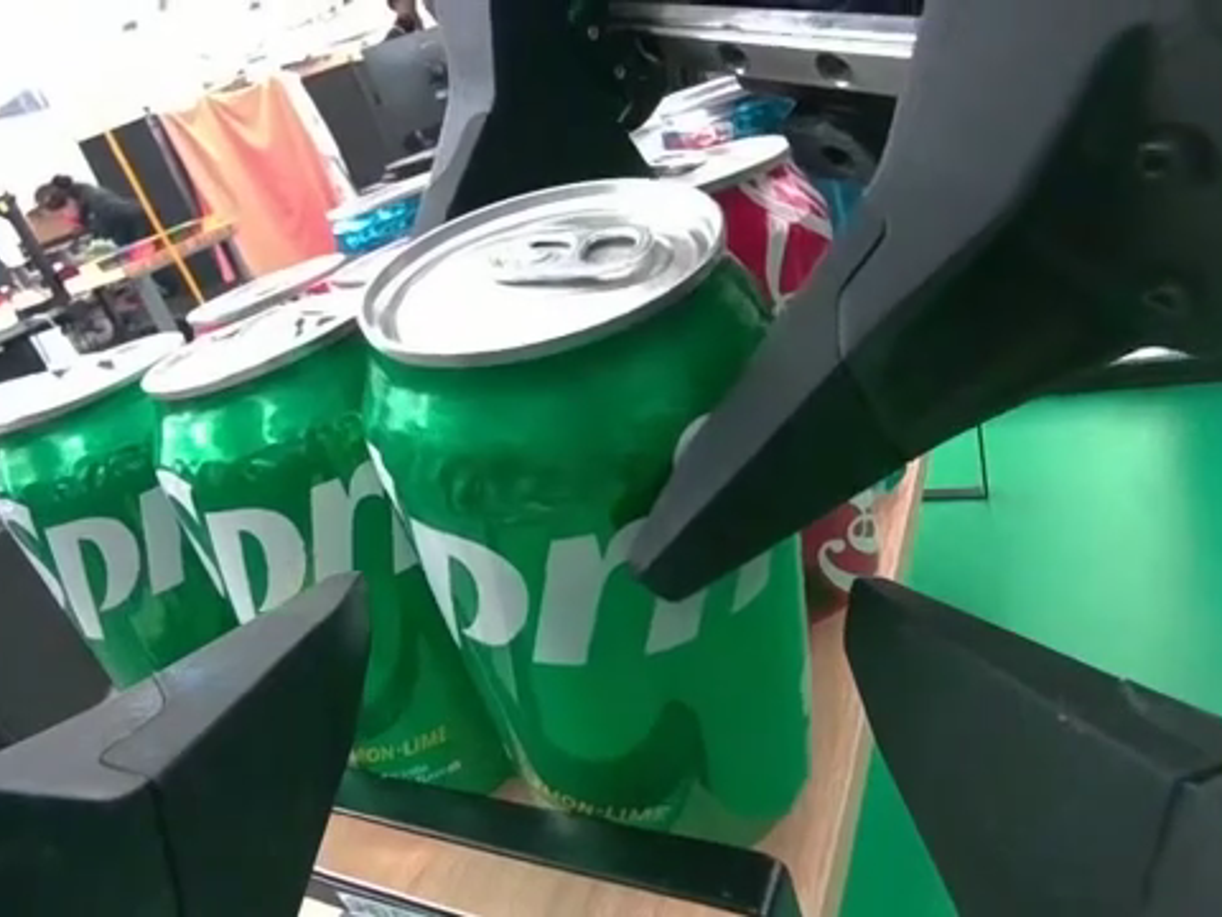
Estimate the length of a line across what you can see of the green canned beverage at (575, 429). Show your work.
True span ≈ 11.8 cm
Endpoints: (545, 190), (625, 822)
Span in pixels = sqrt((625 - 545)^2 + (822 - 190)^2) = 637 px
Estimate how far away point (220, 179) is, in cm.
470.0
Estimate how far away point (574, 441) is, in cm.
11.2
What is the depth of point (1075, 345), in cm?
10.1
